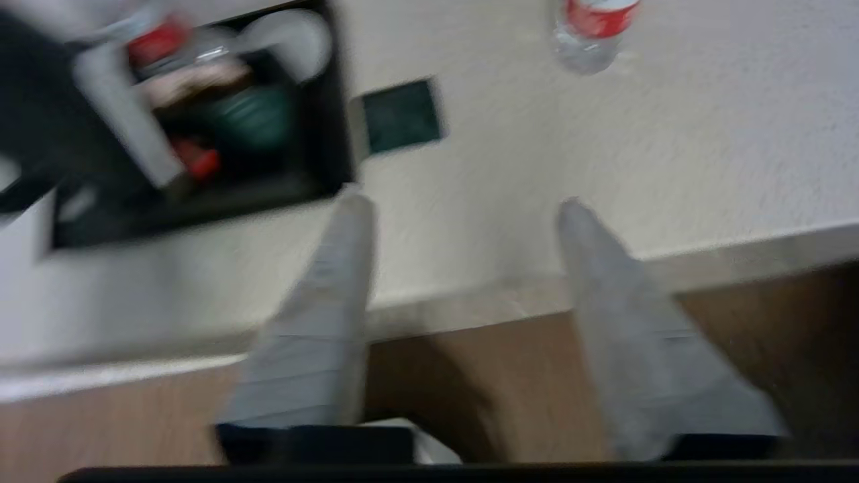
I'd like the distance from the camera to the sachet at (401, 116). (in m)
Roughly 0.441 m.

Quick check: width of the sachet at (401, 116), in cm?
Roughly 7.7 cm.

